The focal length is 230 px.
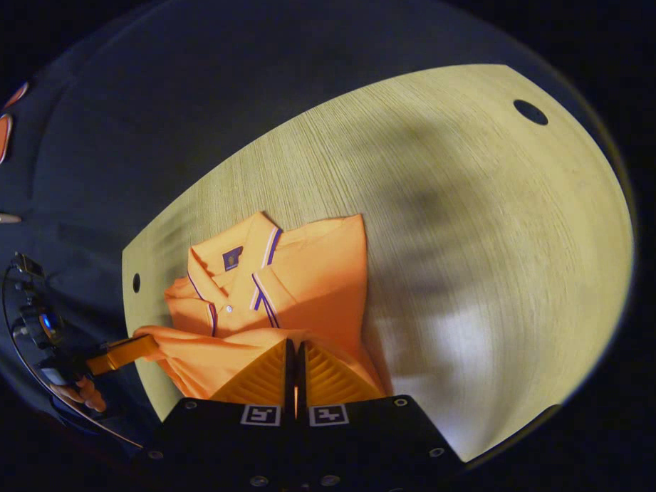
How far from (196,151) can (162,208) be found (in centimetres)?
20.5

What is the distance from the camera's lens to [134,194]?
0.992ft

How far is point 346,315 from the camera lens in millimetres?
202

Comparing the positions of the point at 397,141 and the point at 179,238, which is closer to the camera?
the point at 397,141

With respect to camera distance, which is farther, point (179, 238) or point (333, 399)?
point (179, 238)

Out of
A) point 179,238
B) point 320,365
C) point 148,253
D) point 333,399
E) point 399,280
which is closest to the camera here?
point 333,399

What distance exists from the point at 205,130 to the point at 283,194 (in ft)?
0.528

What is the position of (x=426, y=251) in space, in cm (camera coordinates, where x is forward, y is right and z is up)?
(19.3, 8.9, -0.6)

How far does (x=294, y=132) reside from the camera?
28.7 cm

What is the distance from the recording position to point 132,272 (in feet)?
1.372

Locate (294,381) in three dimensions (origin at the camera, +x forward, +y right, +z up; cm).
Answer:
(9.5, -1.4, -7.7)

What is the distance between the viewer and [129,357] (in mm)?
184

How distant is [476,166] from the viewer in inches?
7.21

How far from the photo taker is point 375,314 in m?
0.199

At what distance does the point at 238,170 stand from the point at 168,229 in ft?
0.687

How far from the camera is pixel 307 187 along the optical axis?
0.847 ft

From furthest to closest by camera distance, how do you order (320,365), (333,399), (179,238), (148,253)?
(148,253) > (179,238) > (320,365) > (333,399)

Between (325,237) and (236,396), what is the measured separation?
17.9 centimetres

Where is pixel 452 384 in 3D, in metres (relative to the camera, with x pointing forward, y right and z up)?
(0.150, 0.123, -0.140)

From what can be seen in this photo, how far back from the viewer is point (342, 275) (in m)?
0.214

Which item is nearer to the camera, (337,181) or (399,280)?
(399,280)

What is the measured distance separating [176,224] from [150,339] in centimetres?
24.5

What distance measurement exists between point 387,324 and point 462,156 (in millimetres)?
202
